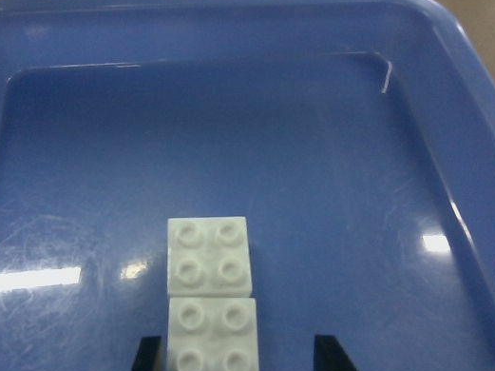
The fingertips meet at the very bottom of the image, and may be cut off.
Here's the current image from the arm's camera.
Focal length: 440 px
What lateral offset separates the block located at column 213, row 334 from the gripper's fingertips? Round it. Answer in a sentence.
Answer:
Measured left/right from the fingertips, the block located at column 213, row 334 sits 1 cm to the left.
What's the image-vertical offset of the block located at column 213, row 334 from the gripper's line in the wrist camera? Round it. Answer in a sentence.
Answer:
On the wrist cam picture, the block located at column 213, row 334 is away from where the fingers aim, vertically, by 1 cm up.
